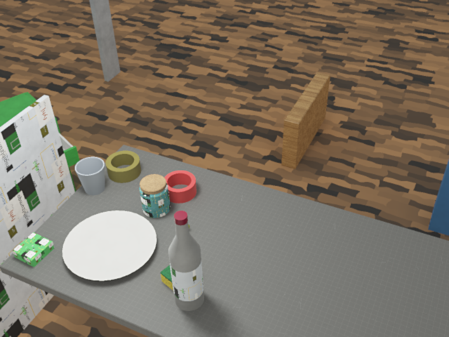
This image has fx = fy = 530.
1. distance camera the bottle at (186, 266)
123 cm
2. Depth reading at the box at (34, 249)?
147 cm
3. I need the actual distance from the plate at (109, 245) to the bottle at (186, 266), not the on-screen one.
37 cm
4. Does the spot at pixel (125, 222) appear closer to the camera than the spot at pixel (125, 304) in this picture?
no
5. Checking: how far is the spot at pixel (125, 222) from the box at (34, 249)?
26 cm
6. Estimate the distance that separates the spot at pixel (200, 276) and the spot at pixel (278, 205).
43 cm
